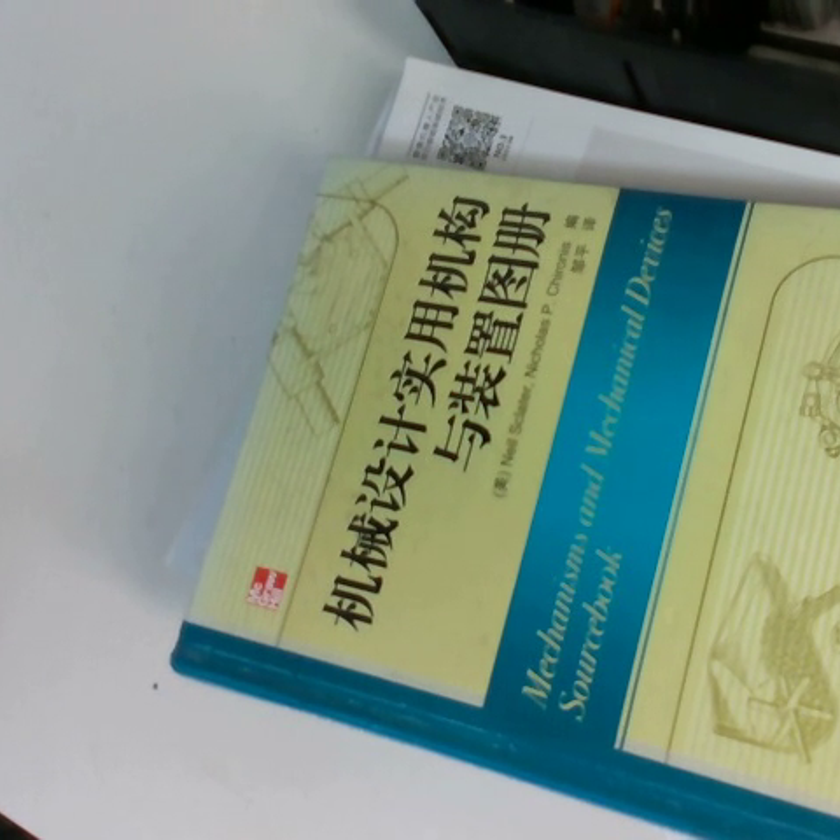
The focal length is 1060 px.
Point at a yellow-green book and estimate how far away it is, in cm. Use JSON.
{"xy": [567, 475], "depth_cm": 33.6}
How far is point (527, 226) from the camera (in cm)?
36.3
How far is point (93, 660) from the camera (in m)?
0.44
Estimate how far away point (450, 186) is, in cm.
37.4
